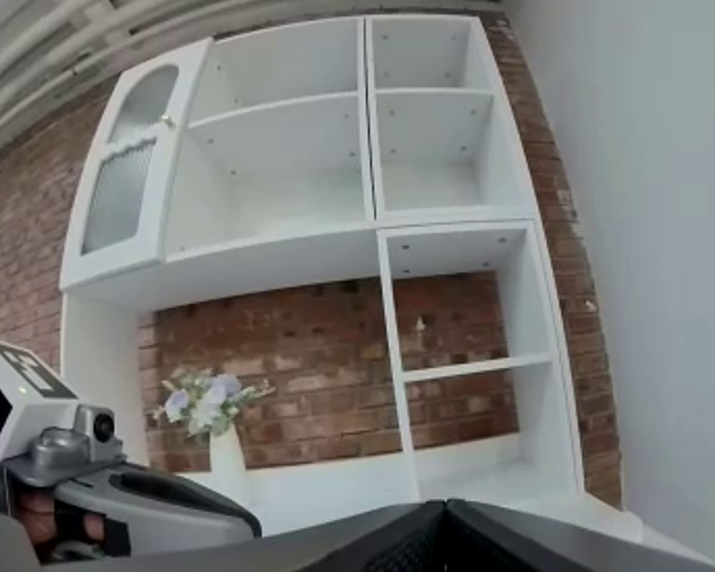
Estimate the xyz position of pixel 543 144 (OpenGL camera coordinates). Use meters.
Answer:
(0.595, 0.512, -0.928)

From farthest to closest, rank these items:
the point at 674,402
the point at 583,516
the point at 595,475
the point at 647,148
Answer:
1. the point at 595,475
2. the point at 647,148
3. the point at 674,402
4. the point at 583,516

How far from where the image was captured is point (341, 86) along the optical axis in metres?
0.972

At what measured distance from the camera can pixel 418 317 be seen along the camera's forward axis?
81.1 cm

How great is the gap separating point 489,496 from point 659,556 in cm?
53.8

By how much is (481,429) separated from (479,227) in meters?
0.513

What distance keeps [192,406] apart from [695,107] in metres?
1.181

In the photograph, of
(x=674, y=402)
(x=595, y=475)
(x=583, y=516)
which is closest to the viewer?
(x=583, y=516)

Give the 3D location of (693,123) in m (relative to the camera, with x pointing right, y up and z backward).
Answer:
(0.607, 0.366, -0.374)

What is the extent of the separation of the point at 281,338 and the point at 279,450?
11.63 inches

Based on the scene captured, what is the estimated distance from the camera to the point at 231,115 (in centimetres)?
69.8

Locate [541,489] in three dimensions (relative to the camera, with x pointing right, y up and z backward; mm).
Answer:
(310, -356, -410)

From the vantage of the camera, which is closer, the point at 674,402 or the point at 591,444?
the point at 674,402

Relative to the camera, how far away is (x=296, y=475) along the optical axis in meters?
0.669

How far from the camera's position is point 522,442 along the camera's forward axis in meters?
0.594

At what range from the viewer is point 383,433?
2.437 feet

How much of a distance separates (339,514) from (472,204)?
84.7 centimetres

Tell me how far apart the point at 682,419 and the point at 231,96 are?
1482mm

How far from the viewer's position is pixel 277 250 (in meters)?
0.615

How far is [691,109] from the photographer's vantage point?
1.222 feet

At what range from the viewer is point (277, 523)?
0.529 metres

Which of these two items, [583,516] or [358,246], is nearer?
[583,516]

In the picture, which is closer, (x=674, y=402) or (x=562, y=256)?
(x=674, y=402)
